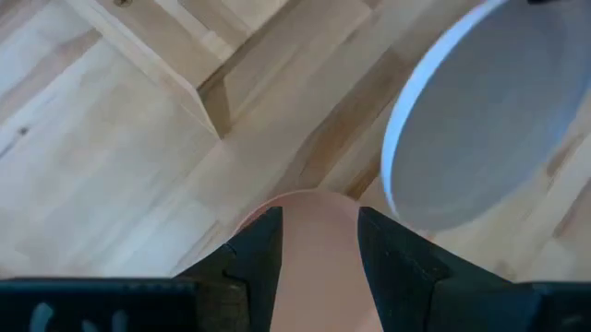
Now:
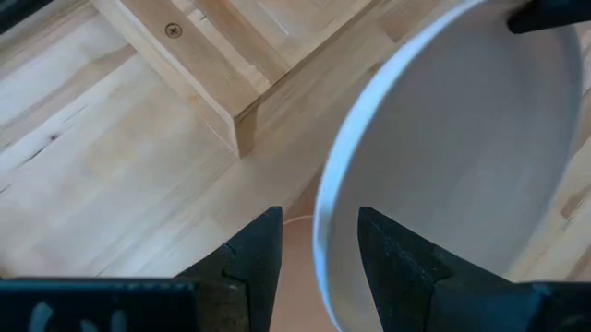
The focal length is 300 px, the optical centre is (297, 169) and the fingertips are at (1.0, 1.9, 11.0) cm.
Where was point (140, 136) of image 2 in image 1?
[117, 123]
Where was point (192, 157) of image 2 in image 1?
[172, 142]
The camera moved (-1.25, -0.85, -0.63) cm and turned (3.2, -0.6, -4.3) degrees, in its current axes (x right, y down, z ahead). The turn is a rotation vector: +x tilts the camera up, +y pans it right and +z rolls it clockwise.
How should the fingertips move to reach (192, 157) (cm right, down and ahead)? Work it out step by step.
In image 1: (172, 142)
Lens distortion: small
With the camera's turn undone = (172, 142) rotated by (-3.2, 0.6, 4.3) degrees = (178, 150)
Parallax in x = 178 - 192 = -14 px
Pixels from centre = 178 - 297 = -119 px
Depth = (focal length * move right - pixels from centre * move ahead) / parallax = (300 * (-1.25) - (-119) * (-0.63)) / (-14) = (-375 - 74.97) / (-14) = -449.97 / (-14) = 32.1 cm
Right of the camera = (x - centre x) * depth / focal length = (192 - 297) * 32.1 / 300 = -11.2 cm
Down from the camera = (y - centre y) * depth / focal length = (157 - 169) * 32.1 / 300 = -1.3 cm
From the fingertips = (right, down, depth) - fingertips = (-11.2, -1.3, 32.1) - (1.0, 1.9, 11.0) = (-12.2, -3.2, 21.1) cm
If I closed now, would that point be between the fingertips? no
